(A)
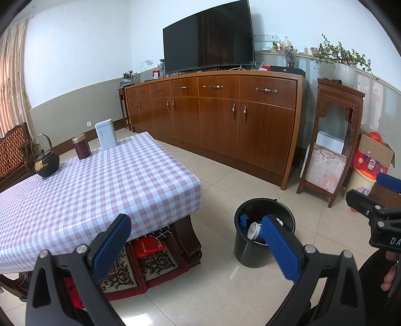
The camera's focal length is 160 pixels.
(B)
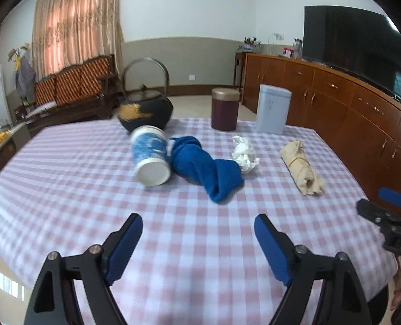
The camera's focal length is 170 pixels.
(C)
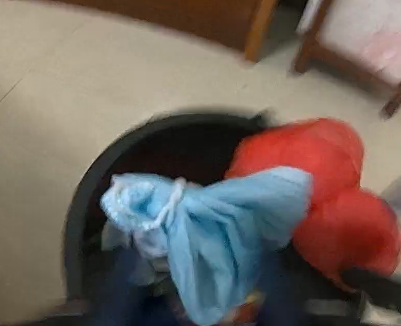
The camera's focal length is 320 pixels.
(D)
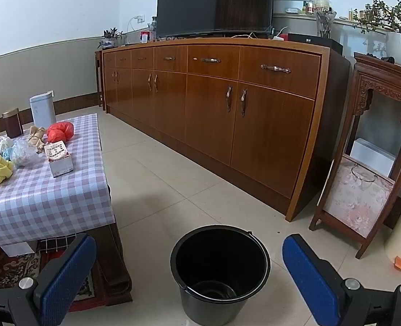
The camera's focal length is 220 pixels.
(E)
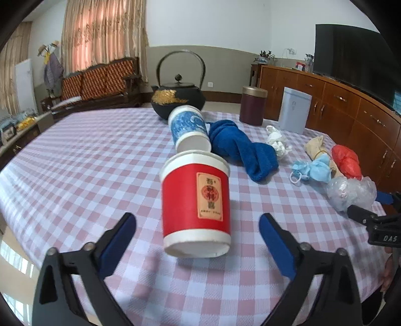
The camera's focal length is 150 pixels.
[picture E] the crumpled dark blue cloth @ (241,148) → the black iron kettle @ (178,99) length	203 mm.
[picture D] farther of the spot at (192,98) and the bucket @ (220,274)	The spot at (192,98).
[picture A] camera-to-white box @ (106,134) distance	598 mm.
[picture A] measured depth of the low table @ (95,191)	364 mm.
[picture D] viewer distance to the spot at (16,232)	316 mm.
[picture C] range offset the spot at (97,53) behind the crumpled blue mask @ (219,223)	551 mm.
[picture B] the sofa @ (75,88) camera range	1682 mm.
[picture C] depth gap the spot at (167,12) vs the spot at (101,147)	172 mm.
